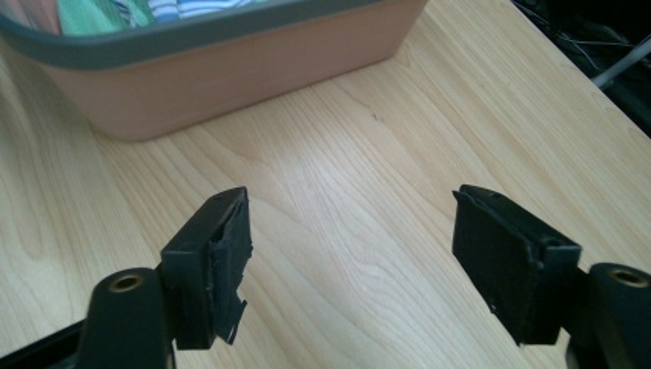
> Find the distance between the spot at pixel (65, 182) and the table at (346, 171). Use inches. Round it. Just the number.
7
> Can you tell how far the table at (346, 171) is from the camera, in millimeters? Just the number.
238
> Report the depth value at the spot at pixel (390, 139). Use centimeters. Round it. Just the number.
26
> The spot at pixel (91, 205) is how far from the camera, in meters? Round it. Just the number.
0.19
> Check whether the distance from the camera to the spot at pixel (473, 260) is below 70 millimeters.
No.
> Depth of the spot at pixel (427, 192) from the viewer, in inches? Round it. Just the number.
10
